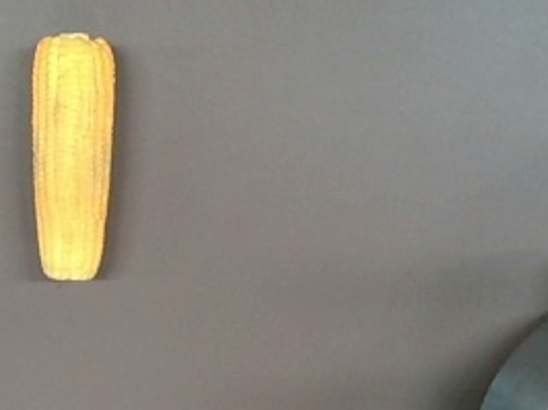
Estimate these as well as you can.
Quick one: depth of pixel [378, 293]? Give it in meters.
0.582m

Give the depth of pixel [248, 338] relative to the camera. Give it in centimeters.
56.8cm

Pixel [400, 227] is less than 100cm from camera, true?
yes

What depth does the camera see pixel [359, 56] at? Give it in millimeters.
560mm

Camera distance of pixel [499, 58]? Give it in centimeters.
57.8cm

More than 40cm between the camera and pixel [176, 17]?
yes

